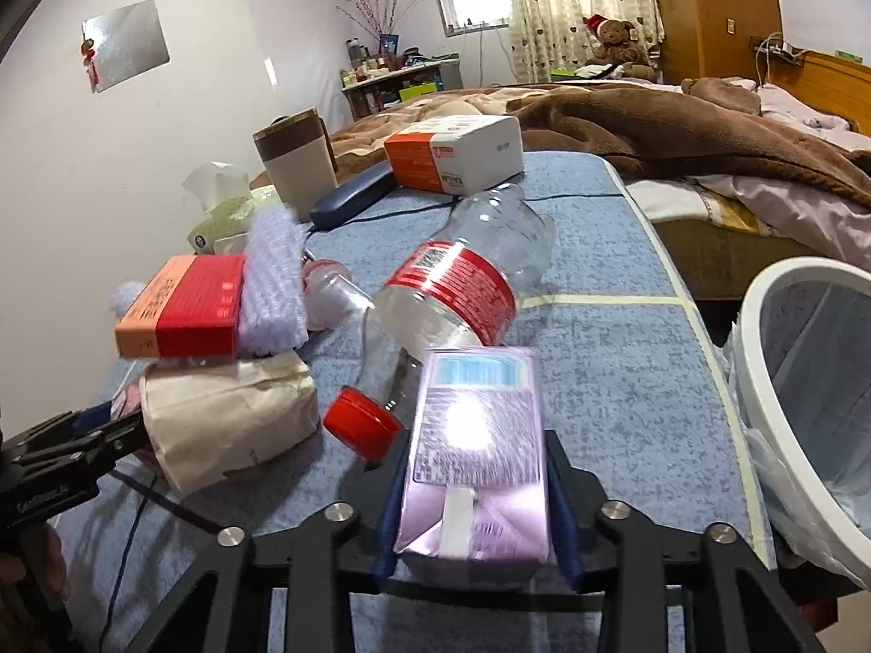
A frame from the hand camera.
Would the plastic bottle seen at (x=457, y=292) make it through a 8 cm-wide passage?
Yes.
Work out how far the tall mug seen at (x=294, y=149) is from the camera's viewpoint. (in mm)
Somewhere near 344 mm.
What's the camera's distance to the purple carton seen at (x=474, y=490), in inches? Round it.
That's 3 in.
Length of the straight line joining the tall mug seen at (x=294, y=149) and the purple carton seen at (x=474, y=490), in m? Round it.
Looks like 0.42 m.
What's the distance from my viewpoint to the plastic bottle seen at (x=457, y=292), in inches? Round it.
It's roughly 6 in from the lens.
